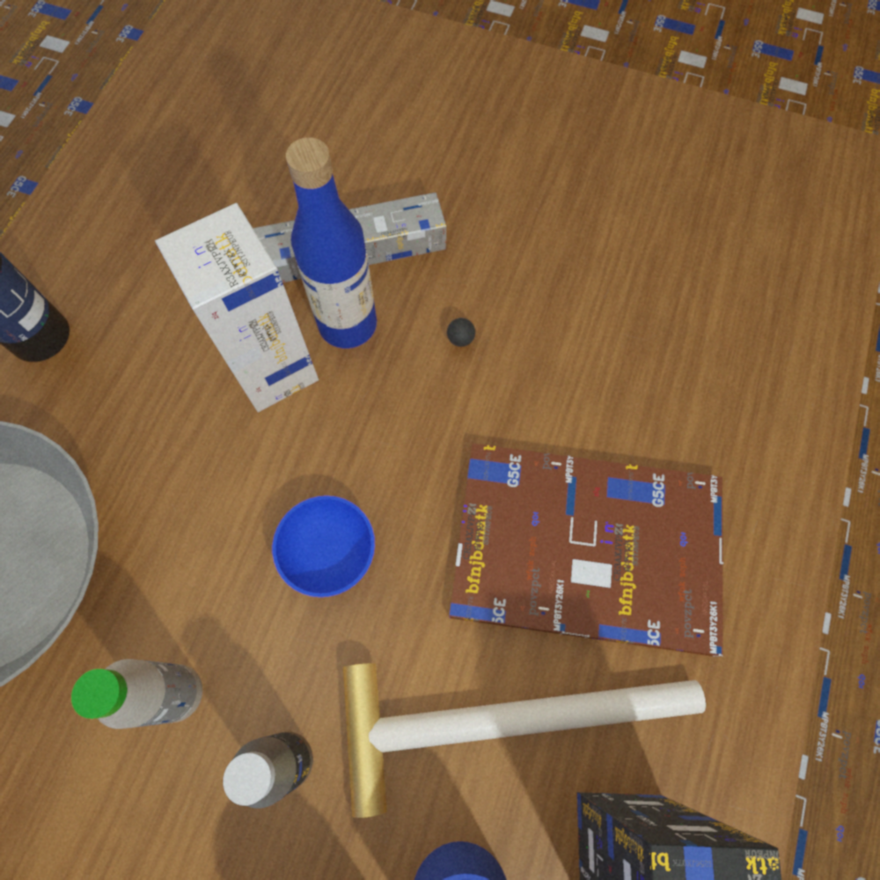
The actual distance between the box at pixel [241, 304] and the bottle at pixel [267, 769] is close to 32.1 cm.
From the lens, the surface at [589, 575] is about 59.5 cm away.
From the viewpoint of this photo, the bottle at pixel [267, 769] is 44.4 cm away.
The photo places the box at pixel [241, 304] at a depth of 50.8 cm.
